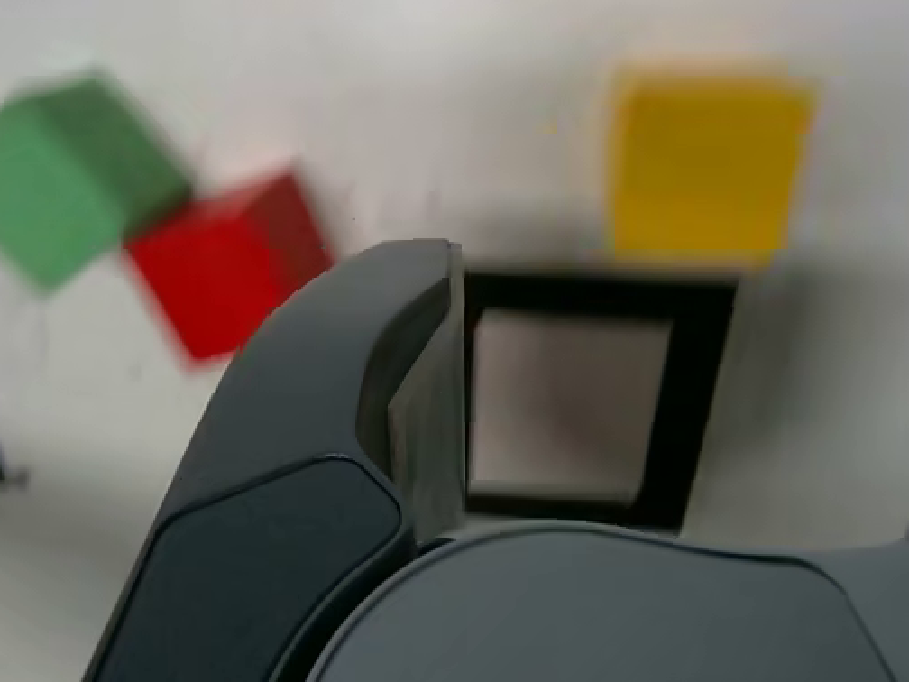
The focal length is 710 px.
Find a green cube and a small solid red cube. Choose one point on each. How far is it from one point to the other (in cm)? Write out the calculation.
Green cube: at (64, 174), depth ≈ 18.0 cm
Small solid red cube: at (219, 264), depth ≈ 19.1 cm
Gap across the image ≈ 4.3 cm
Depth gap = 19.1 - 18.0 = 1.1 cm
Total distance = √(gap across the image² + depth gap²) = √(4.3² + 1.1²) = 4.4 cm
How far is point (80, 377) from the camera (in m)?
0.25
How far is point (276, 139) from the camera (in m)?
0.20
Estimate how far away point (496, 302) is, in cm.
21.5
